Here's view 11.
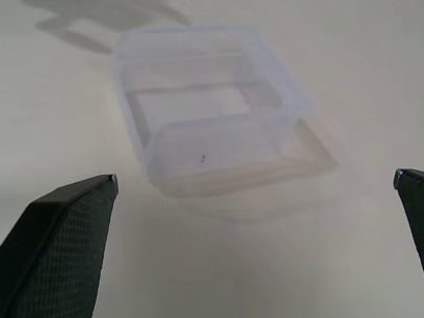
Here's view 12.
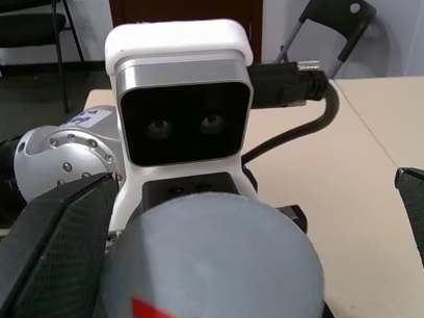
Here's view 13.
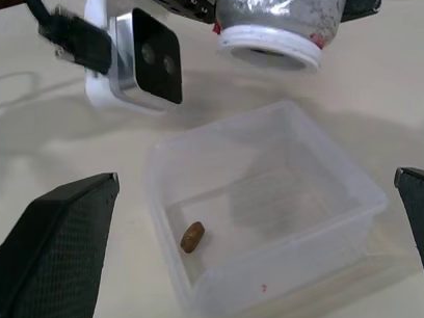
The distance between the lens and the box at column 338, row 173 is 24.7 cm.
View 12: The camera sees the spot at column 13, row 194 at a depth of 24.1 cm.
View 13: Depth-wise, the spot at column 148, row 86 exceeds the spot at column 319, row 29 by 4.0 cm.
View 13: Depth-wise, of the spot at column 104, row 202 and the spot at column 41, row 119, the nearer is the spot at column 104, row 202.
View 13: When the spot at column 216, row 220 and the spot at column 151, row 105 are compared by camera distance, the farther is the spot at column 216, row 220.
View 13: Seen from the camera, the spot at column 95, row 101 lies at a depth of 17.9 cm.
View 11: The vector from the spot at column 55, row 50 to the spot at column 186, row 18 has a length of 13.2 cm.
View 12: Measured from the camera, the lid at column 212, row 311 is 7.1 cm away.
